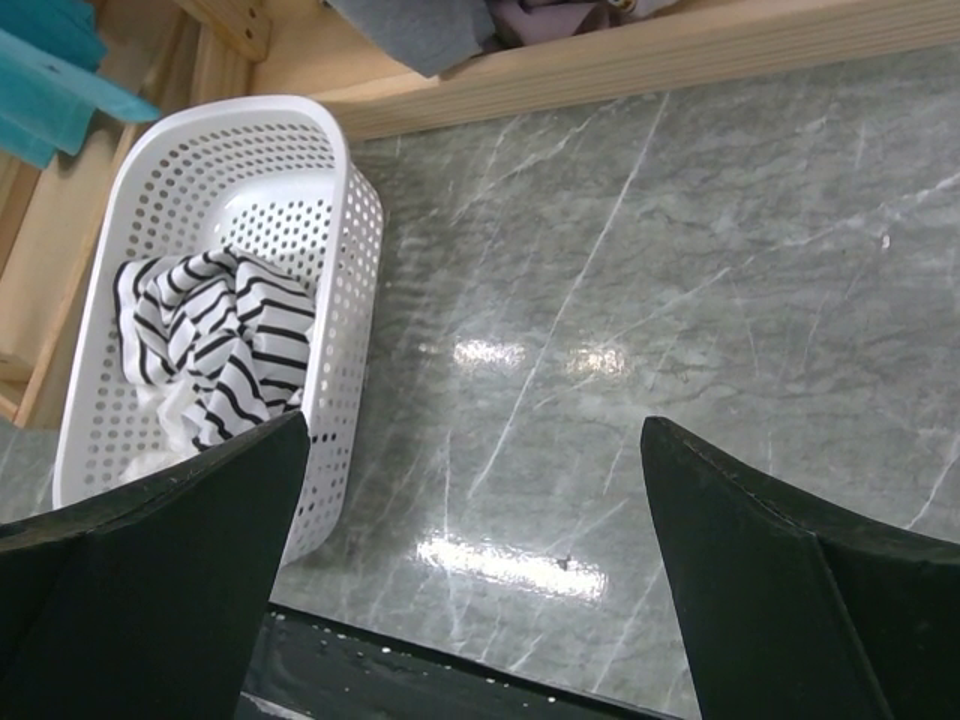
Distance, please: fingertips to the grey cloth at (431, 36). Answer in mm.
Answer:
309
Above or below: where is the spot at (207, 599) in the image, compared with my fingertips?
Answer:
below
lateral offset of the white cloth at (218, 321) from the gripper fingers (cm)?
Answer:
18.9 left
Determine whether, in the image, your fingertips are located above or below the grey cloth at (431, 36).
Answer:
below
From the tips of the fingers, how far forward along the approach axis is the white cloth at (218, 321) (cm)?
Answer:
20.1
